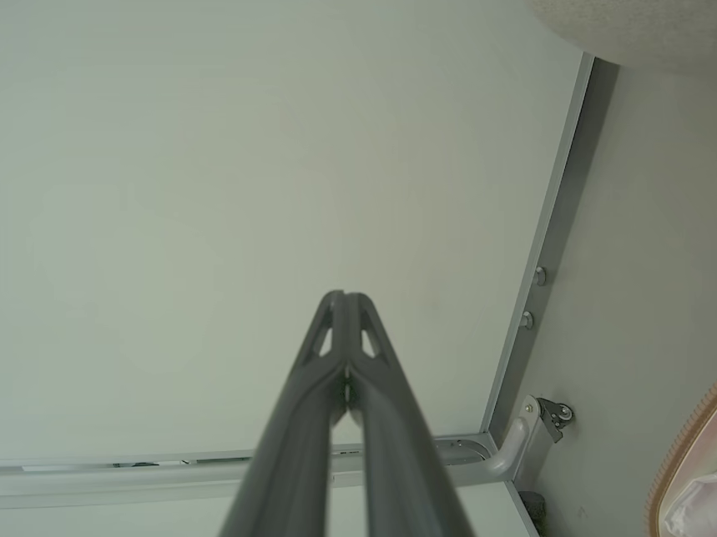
Distance from camera to pixel (709,118): does it exceed 43 inches? Answer yes or no.
Answer:
no
In terms of distance to the camera, which is greater: pixel (483,412) or pixel (39,217)?
Answer:
pixel (483,412)
Would pixel (519,252) be farther from the viewpoint than pixel (621,240)? Answer yes or no.
Answer:
yes
